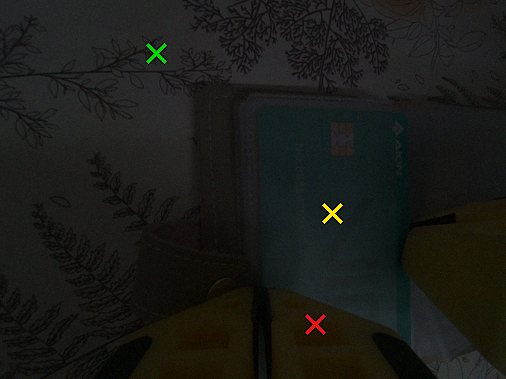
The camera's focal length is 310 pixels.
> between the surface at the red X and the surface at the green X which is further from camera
The surface at the green X is deeper.
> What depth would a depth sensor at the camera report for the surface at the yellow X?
About 9.8cm from the camera.
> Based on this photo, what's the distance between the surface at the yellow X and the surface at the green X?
approx 7.4cm
